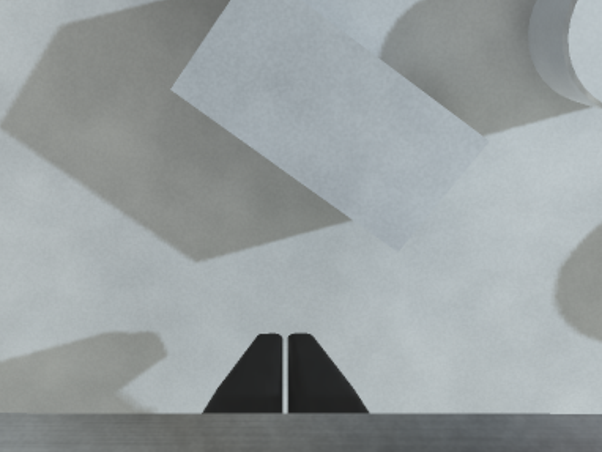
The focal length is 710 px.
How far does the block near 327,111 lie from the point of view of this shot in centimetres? Roughly 15.2 centimetres.
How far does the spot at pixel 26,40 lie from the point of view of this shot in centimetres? Roughly 18.0 centimetres.
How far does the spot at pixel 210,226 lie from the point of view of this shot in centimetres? Roughly 19.4 centimetres.
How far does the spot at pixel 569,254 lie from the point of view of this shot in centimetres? Roughly 19.6 centimetres.
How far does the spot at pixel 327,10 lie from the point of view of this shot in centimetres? Roughly 17.8 centimetres.
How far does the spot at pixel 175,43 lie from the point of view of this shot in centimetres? Roughly 18.0 centimetres.
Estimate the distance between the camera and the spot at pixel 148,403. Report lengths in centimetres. Looks like 21.0 centimetres.
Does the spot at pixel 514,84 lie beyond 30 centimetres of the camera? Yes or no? No
